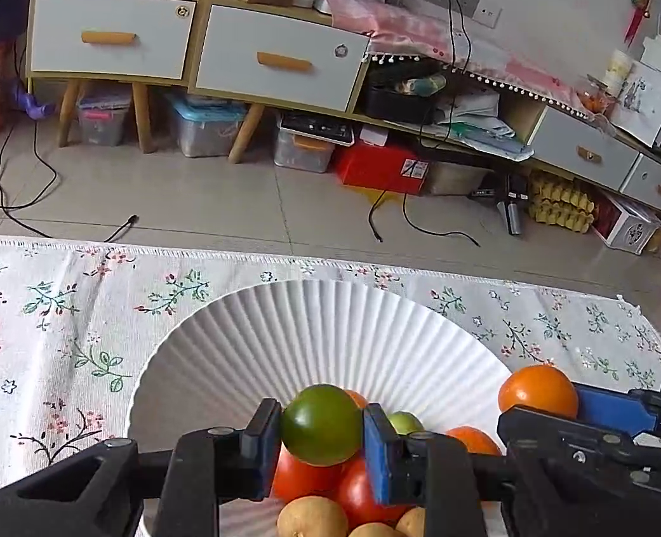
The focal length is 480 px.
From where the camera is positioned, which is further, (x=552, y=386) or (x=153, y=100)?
(x=153, y=100)

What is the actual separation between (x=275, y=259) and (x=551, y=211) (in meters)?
1.330

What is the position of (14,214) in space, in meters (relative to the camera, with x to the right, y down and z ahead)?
(-0.613, -0.116, 0.772)

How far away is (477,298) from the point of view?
38.0 centimetres

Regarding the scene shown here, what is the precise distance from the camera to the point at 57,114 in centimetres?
108.3

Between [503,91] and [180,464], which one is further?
[503,91]

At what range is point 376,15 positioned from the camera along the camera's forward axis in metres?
0.972

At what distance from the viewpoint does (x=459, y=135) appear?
3.738ft

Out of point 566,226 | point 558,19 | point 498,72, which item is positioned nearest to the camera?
point 498,72

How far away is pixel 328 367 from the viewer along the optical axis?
25.5cm

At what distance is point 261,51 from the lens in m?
0.945

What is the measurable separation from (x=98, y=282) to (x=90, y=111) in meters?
0.896

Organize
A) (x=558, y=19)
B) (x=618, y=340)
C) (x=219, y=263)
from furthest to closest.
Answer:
(x=558, y=19) → (x=618, y=340) → (x=219, y=263)

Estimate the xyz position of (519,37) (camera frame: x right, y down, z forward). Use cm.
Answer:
(59.4, -74.0, 128.6)

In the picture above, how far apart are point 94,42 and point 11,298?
83.1cm

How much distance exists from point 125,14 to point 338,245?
680 millimetres

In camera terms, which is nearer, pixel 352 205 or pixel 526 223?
pixel 352 205

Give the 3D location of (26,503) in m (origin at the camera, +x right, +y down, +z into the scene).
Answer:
(-0.049, 0.037, 0.058)

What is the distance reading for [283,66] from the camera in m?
0.975

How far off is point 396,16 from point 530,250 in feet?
2.387

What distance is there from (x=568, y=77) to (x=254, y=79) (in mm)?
1065

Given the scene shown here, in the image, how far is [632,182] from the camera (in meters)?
1.382

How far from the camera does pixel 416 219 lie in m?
1.177
